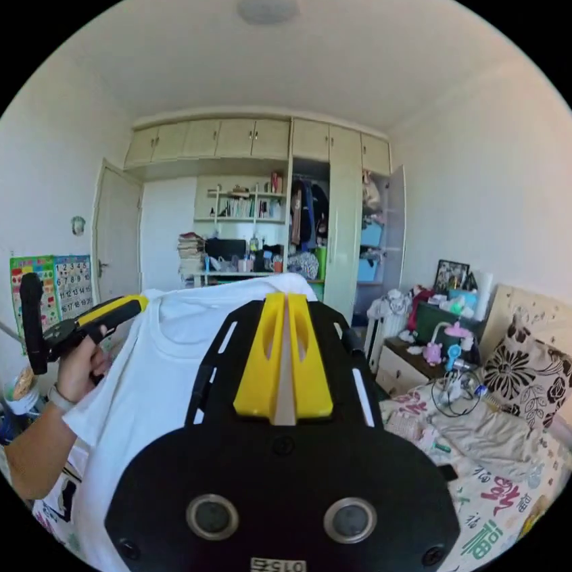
- distance from camera to the point at (326, 201) (centimetres): 197
- camera range to the point at (375, 274) (centimetres): 217
- point-to-point distance the point at (375, 274)–the point at (147, 211) (centimetres): 316
- the point at (379, 176) range from camera (centimetres): 186
- the point at (147, 211) depth (from camera) (centimetres): 213
- camera-nearest of the point at (426, 324) and the point at (236, 149): point at (426, 324)
- depth to the point at (289, 183) (centimetres): 182
- measured distance the point at (236, 149) to the point at (426, 324) (centimetres): 238
